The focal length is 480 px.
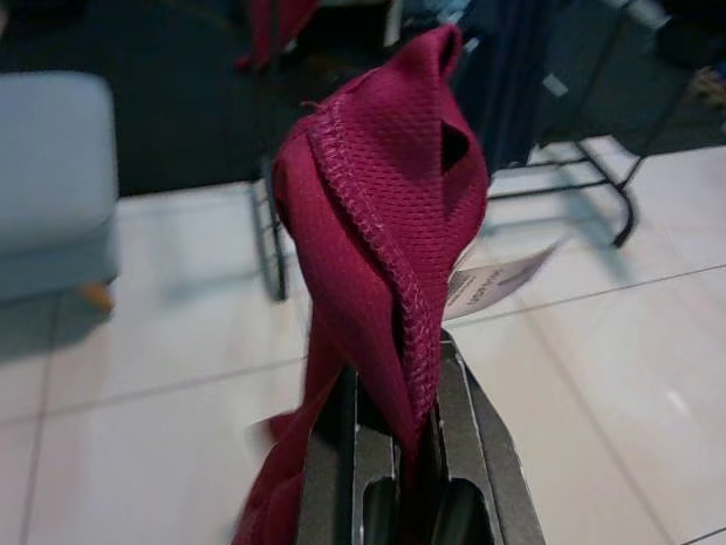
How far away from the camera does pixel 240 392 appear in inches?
38.41

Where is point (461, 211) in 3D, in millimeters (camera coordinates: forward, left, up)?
(97, -20, 13)

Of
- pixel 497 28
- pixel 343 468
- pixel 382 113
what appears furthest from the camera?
pixel 497 28

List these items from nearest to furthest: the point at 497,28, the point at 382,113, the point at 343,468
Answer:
1. the point at 343,468
2. the point at 382,113
3. the point at 497,28

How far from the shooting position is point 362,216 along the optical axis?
0.254 ft

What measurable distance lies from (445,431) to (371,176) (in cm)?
4.4

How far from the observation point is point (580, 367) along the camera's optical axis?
1118 mm

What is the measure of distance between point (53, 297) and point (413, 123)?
4.018ft

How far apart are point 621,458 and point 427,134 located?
1130mm

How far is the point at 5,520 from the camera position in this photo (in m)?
0.811

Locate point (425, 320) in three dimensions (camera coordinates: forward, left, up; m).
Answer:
(0.073, -0.010, -0.007)

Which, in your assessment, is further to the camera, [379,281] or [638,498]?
[638,498]

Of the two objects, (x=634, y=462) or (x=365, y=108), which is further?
(x=634, y=462)

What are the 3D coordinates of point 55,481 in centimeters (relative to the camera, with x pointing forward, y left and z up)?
(85.0, 55.1, -37.4)

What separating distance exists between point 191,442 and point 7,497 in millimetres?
308

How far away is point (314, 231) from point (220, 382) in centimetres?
98.0

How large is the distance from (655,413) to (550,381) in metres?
0.241

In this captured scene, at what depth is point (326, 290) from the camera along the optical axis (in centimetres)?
7.4

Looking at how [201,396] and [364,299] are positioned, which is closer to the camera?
[364,299]

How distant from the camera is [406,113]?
8.6 centimetres

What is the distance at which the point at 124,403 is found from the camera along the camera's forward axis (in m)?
0.940

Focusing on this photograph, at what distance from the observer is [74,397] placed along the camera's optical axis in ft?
3.078

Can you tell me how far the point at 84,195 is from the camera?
0.857 m
